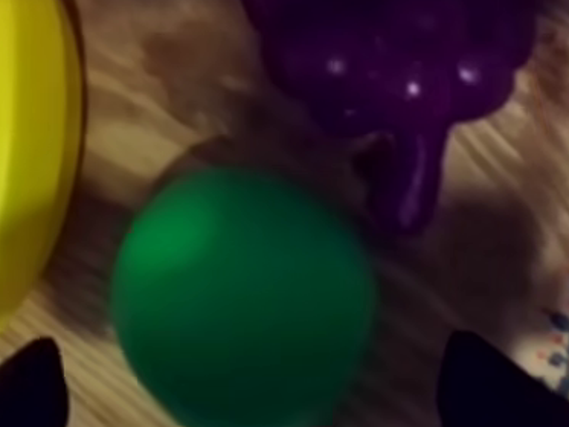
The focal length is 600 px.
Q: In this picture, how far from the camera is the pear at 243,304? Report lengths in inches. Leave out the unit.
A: 4.7
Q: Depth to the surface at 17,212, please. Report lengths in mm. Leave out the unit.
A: 142
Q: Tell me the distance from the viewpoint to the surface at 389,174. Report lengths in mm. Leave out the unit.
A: 125
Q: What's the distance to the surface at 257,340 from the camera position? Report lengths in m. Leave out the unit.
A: 0.121
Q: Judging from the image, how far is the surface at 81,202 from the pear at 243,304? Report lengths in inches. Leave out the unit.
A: 3.1
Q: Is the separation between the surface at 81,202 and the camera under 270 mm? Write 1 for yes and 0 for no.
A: 1
